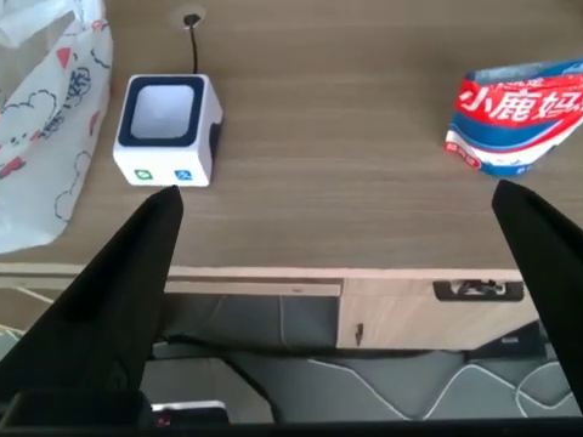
What's the straight distance from point [406, 318] over to the snack bag at [537, 109]?
Answer: approx. 38.5 cm
Which one's nearer, the snack bag at [537, 109] or the scanner at [165, 128]?
Answer: the snack bag
Tell which is farther away: point [384, 259] or point [406, 318].
Answer: point [406, 318]
